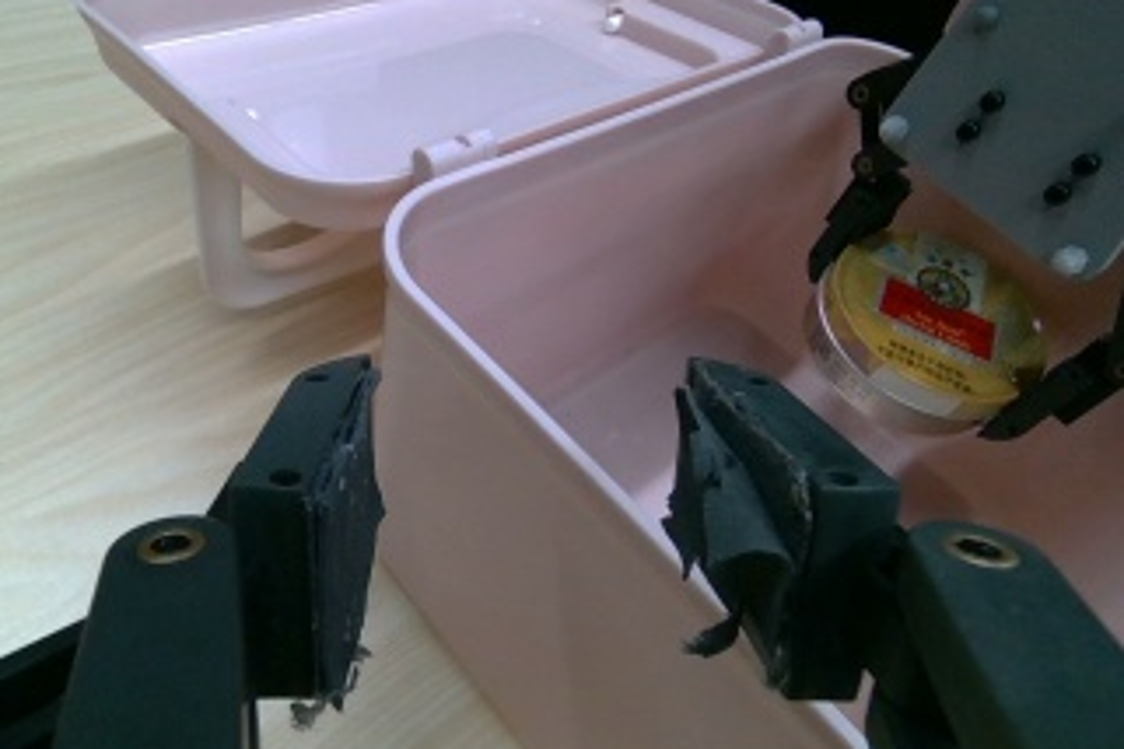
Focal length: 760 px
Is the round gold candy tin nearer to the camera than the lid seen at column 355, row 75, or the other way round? The round gold candy tin
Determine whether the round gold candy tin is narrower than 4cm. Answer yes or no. No
